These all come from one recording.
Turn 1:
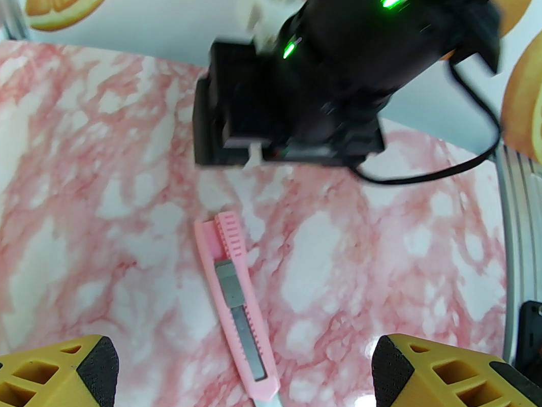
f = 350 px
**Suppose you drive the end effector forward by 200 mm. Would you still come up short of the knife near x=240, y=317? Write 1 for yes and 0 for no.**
0

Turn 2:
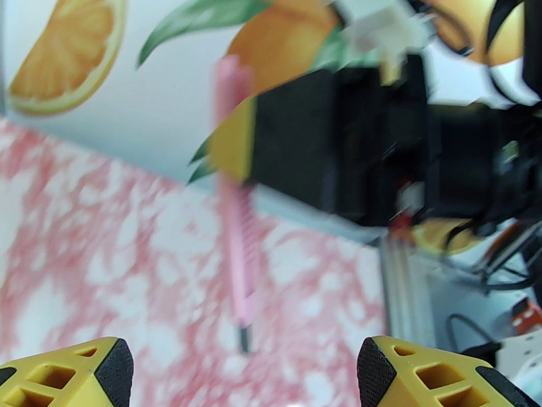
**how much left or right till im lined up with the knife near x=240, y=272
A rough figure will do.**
right by 6 mm

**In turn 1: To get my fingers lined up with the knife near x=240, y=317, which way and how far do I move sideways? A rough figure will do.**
right by 8 mm

